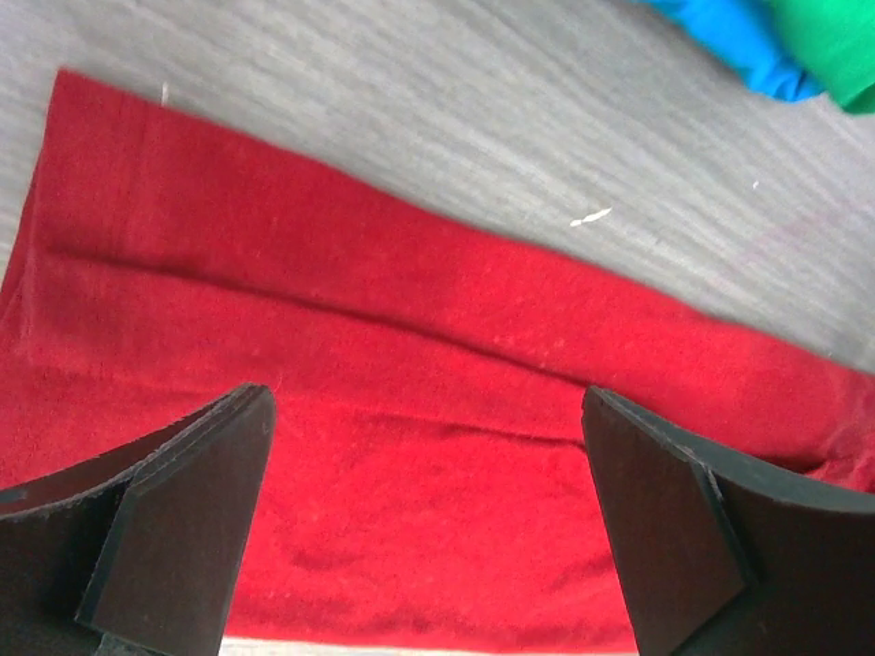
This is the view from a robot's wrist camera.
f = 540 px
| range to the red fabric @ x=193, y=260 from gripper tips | 104 millimeters |
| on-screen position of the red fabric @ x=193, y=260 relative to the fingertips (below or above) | above |
